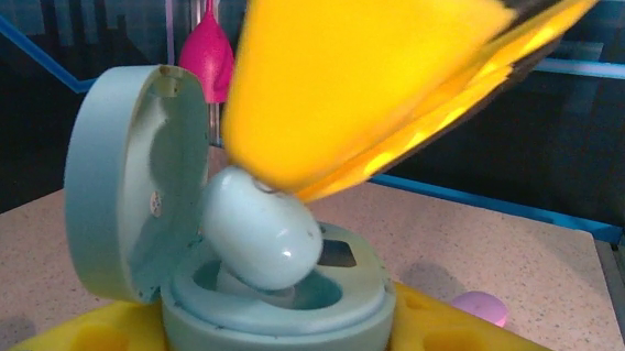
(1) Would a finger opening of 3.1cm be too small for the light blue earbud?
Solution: No
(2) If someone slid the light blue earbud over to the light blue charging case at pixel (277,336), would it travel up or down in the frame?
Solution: Down
